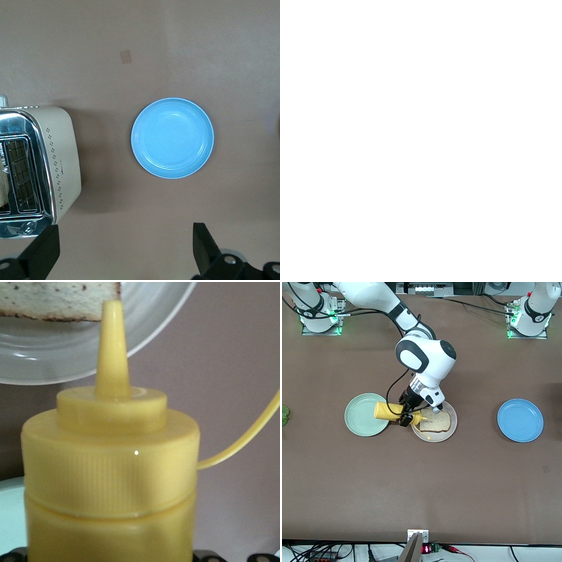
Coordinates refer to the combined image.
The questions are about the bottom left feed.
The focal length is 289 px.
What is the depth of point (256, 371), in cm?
27.4
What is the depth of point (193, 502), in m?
0.102
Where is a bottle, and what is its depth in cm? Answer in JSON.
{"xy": [111, 471], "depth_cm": 7.3}
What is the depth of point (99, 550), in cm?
8.0
